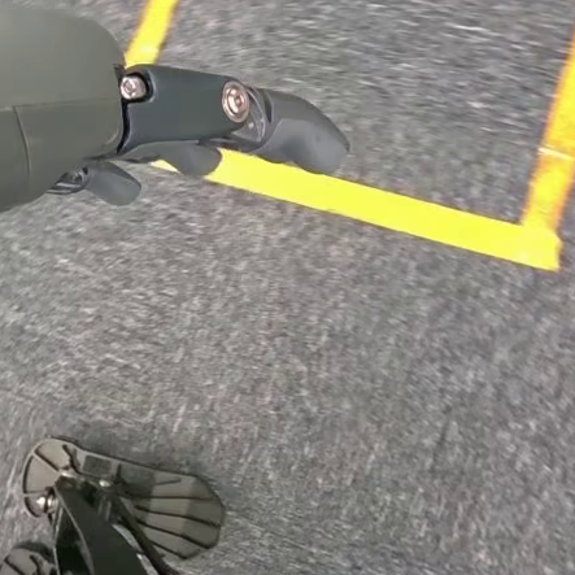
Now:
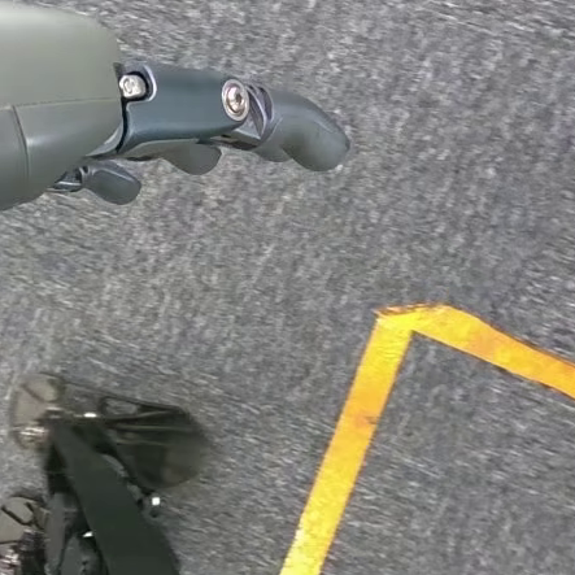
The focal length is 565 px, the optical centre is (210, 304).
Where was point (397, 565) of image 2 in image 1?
out of view
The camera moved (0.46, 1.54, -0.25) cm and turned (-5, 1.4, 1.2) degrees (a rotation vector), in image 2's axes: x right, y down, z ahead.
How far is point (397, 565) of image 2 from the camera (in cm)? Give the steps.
Match in image 1: out of view, so can't triangulate
Depth by eye ≈ 26.0 cm
